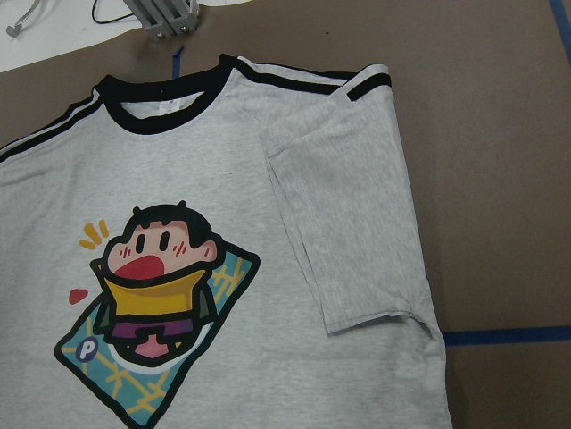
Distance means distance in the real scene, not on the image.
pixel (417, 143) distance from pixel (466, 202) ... 0.069 metres
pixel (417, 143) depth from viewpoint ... 0.374 metres
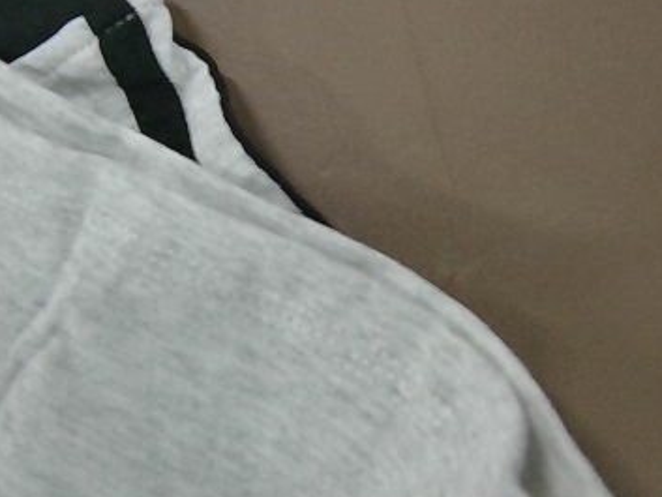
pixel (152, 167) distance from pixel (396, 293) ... 0.061 metres
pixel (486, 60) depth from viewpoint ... 0.184 metres
